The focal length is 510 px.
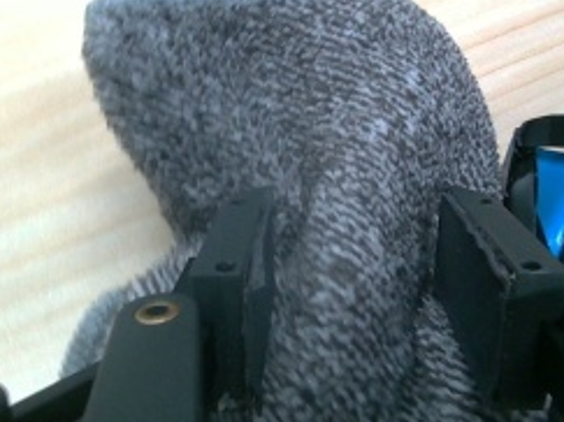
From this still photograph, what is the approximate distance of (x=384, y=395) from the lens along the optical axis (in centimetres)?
7.7

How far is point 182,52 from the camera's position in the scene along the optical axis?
0.096 meters

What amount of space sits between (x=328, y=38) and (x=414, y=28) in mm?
17

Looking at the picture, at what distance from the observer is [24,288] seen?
13.8 cm

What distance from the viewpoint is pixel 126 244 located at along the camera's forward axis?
0.477 feet

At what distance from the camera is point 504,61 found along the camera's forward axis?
0.189 meters

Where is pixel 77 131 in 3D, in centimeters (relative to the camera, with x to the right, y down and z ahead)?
(-6.4, -2.5, 16.1)

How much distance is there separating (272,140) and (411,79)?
1.12 inches

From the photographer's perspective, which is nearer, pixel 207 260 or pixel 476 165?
pixel 207 260

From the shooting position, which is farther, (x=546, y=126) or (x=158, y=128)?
(x=546, y=126)

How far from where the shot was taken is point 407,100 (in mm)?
91

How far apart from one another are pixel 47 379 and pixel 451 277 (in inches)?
4.02

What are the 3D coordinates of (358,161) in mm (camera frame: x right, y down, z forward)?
(13, -9, 87)

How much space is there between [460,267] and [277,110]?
4.3 centimetres

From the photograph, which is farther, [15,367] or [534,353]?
[15,367]

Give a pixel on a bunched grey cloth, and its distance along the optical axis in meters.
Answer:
(316,117), 0.092 meters

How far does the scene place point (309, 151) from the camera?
92 mm

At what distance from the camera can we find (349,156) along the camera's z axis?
0.088 m
